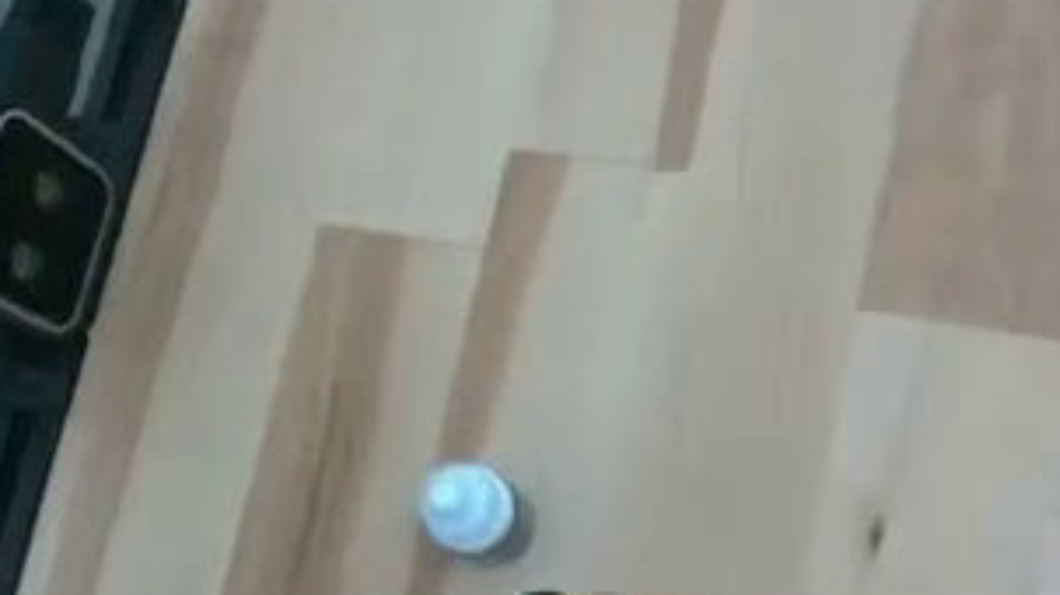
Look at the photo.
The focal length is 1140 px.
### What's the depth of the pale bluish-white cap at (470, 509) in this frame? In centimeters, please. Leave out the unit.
22.4

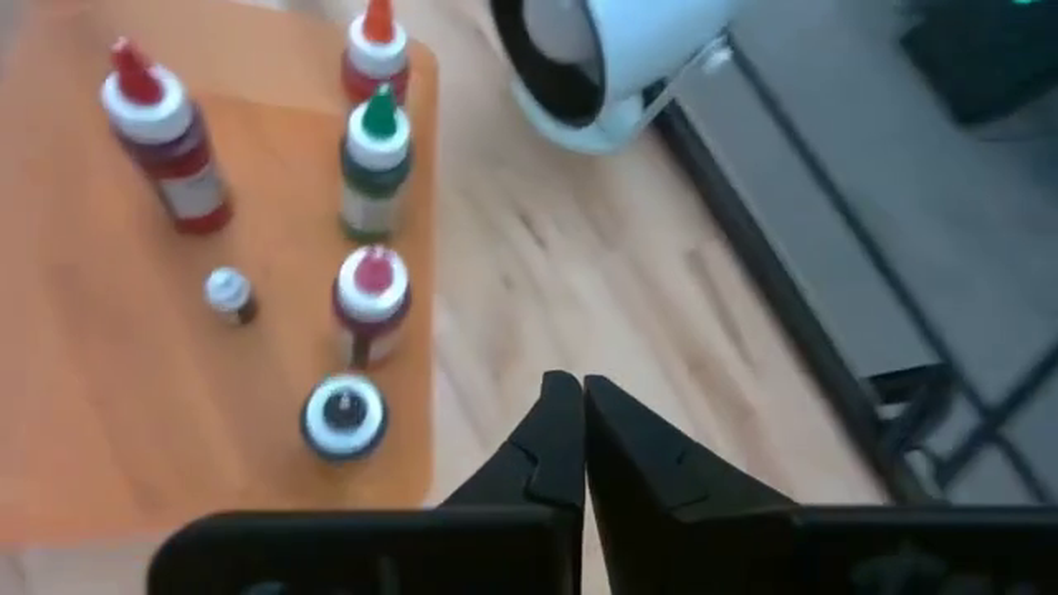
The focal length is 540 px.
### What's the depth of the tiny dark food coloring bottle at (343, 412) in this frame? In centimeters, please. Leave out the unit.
19.8

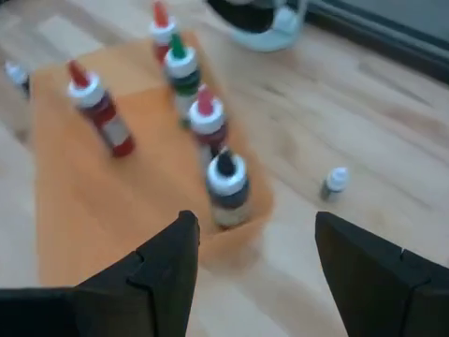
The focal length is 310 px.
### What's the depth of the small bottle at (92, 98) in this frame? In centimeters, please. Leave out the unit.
27.3

